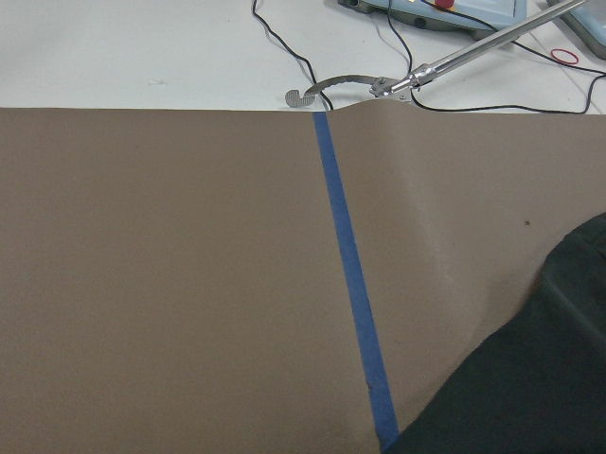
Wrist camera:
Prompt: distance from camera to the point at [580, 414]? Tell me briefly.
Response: In this image, the depth of the point at [580, 414] is roughly 0.200 m.

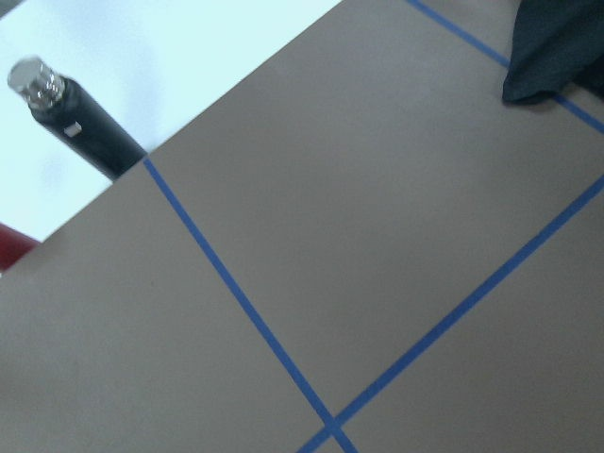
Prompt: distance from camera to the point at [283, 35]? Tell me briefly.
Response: In this image, the depth of the point at [283, 35] is roughly 0.754 m.

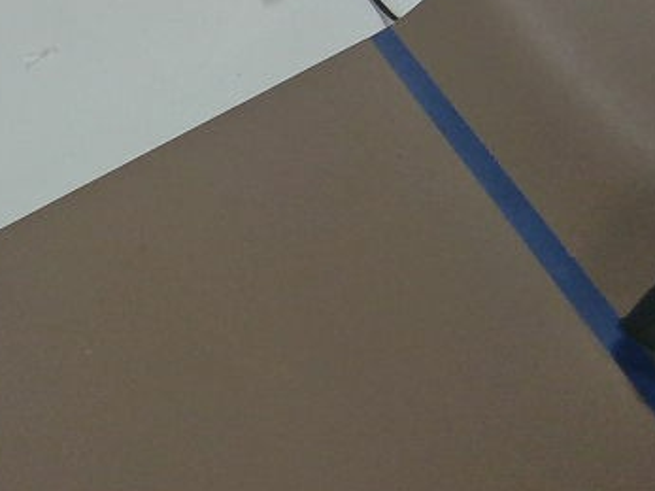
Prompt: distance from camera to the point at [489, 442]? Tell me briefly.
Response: In this image, the depth of the point at [489, 442] is roughly 0.288 m.

